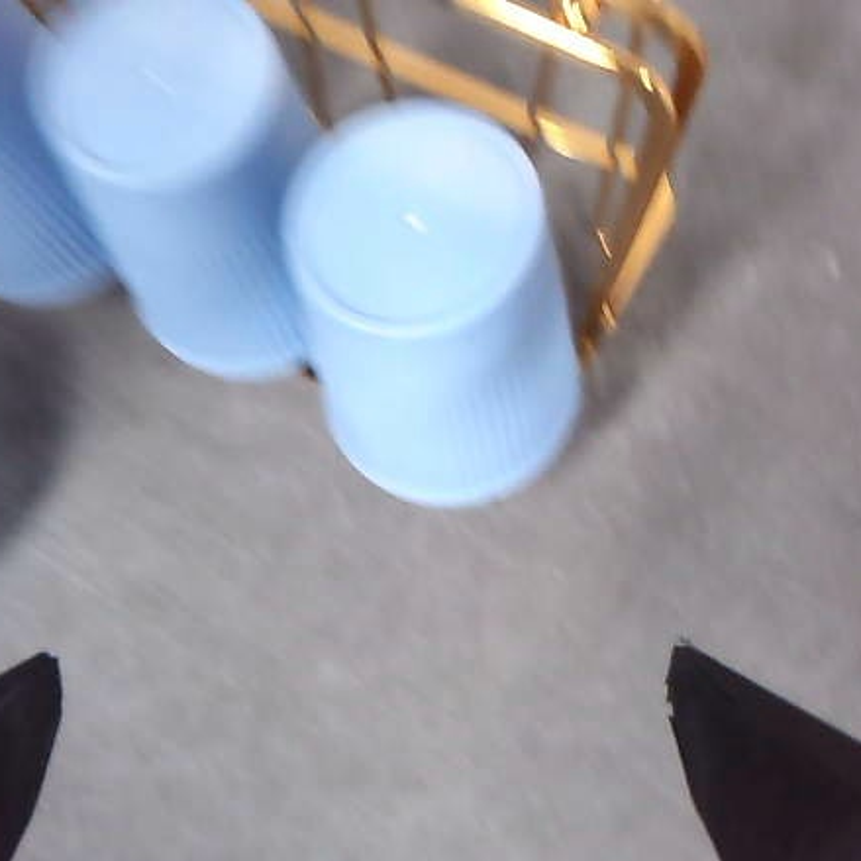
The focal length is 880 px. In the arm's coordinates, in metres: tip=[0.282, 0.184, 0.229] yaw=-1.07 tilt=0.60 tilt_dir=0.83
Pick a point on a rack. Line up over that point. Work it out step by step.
Rack: at (644, 177)
Spot straight below the gripper: (482, 657)
Gap right in the image ~ 0.047 m
Gap up in the image ~ 0.107 m
Image right, in the arm's axes = (cos(yaw), sin(yaw)) = (cos(-1.07), sin(-1.07)) = (0.480, -0.877)
Image up, in the arm's axes = (-sin(yaw), cos(yaw)) = (0.877, 0.480)
Move = gap right * image right + gap up * image up = 0.047 * (0.480, -0.877) + 0.107 * (0.877, 0.480) = (0.116, 0.010) m
Target = tip + move = (0.282, 0.184) + (0.116, 0.010) = (0.398, 0.194) m
Distance to move = sqrt(0.116**2 + 0.010**2) = 0.116 m
Lined up already (within 0.02 m)? 0.116 >= 0.02, so no
